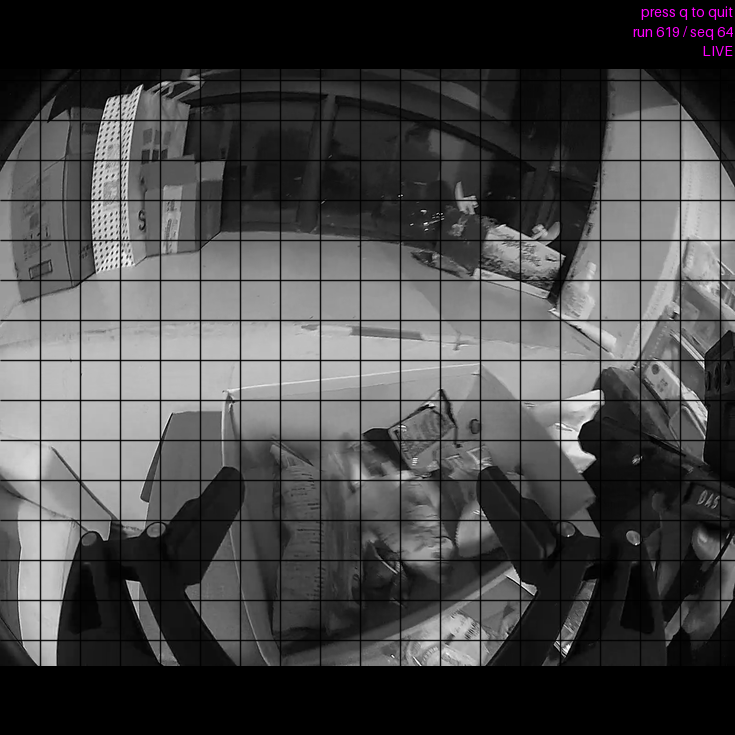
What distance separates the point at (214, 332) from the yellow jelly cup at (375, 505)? 23.8 cm.
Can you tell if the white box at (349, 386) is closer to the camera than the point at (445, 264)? Yes.
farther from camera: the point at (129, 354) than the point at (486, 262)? No.
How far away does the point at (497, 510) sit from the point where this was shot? 8.4 cm.
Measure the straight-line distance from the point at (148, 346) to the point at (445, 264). 59.6 cm.
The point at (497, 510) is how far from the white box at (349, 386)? 19.0 cm.
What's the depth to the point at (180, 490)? 24.5 cm.
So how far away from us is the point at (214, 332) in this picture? 27.2 cm.
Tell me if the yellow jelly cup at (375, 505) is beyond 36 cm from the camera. No.
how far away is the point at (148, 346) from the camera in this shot 25.6 cm.
